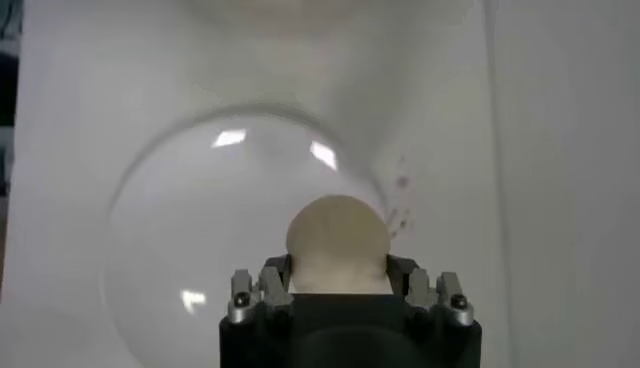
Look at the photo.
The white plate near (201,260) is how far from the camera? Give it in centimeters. 37.1 centimeters
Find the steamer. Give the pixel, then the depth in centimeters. not found
